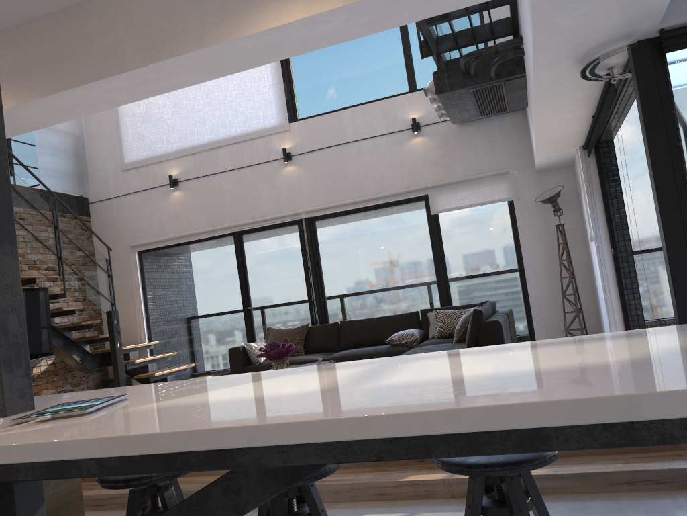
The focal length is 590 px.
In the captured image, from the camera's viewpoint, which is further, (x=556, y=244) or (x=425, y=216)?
(x=425, y=216)

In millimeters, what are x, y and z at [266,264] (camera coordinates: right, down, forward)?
(-1018, -37, 7883)

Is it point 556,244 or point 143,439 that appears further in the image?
point 556,244

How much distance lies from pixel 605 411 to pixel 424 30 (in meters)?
4.13

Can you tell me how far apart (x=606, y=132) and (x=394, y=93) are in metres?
2.88

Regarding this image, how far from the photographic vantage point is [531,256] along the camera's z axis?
676 centimetres

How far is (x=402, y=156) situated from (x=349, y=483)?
4.76m

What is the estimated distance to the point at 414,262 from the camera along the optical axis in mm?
7264

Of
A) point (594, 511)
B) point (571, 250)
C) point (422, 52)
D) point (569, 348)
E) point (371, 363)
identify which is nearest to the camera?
point (569, 348)

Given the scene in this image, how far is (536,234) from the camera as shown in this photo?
6.75 metres

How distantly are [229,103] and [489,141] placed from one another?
3485mm

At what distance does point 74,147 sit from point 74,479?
297 inches

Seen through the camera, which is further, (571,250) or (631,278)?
(571,250)

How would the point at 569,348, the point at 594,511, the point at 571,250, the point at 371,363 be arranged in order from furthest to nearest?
1. the point at 571,250
2. the point at 594,511
3. the point at 371,363
4. the point at 569,348

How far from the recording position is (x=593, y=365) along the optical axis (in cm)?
103

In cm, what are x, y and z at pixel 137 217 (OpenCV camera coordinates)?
(-292, -71, 843)

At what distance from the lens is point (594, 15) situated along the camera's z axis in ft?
9.17

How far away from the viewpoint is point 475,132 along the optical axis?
6979 mm

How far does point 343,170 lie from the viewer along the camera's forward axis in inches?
295

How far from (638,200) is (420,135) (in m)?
37.8

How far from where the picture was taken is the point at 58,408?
4.84 feet

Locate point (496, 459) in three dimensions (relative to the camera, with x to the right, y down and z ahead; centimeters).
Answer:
(39, 49, 152)

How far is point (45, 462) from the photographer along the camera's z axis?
1.07 m
